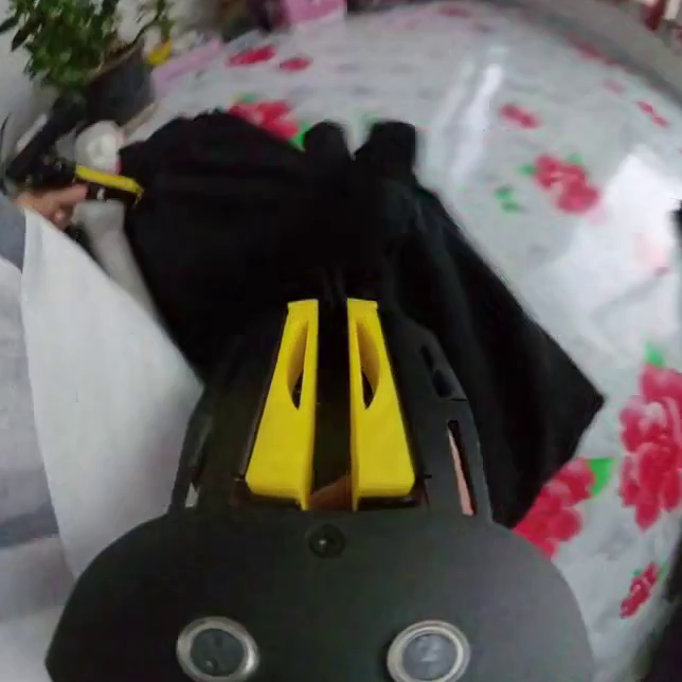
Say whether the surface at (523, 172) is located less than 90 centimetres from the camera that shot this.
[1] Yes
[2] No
1
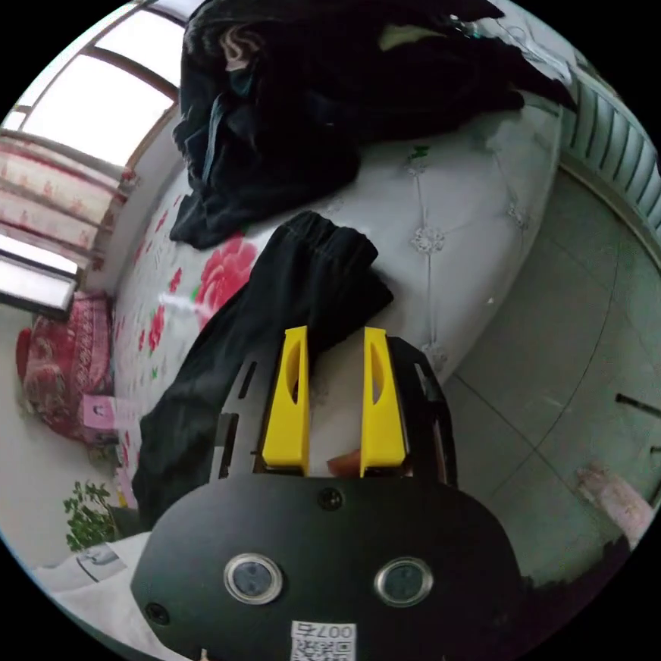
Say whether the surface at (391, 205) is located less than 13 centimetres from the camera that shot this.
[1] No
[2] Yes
1
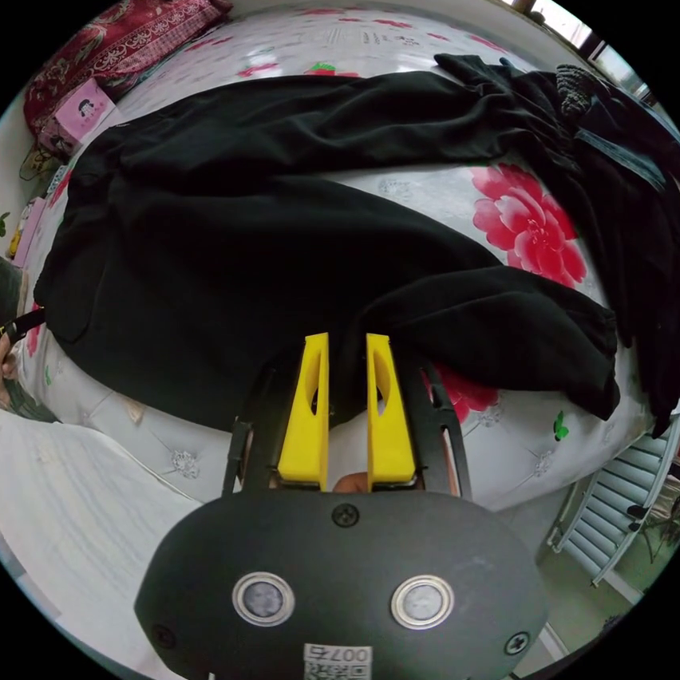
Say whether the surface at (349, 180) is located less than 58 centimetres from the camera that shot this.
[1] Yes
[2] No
1
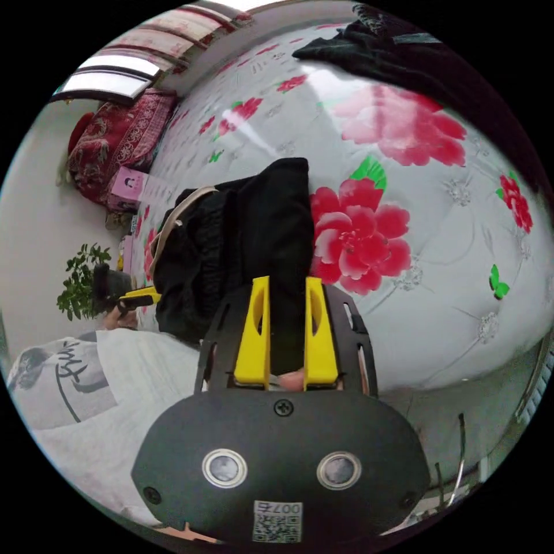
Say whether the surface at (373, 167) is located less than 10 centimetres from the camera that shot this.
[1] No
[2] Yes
1
